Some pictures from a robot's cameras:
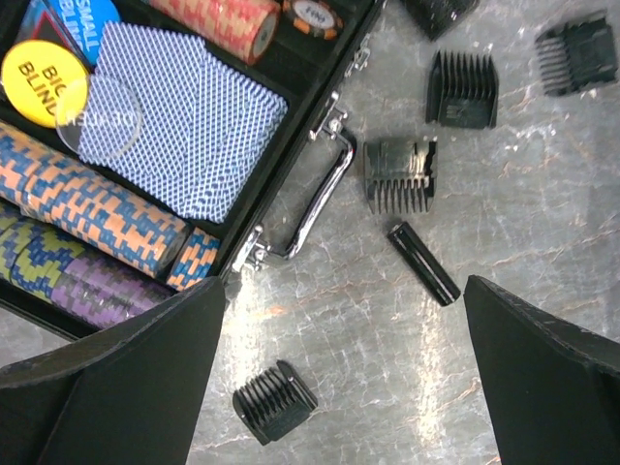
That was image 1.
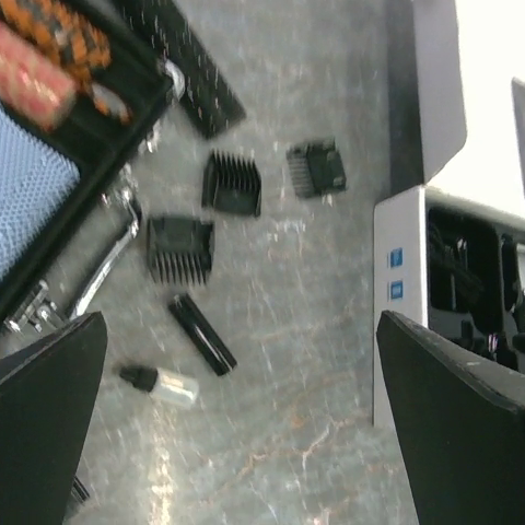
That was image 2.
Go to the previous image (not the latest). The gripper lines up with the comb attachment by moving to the right.
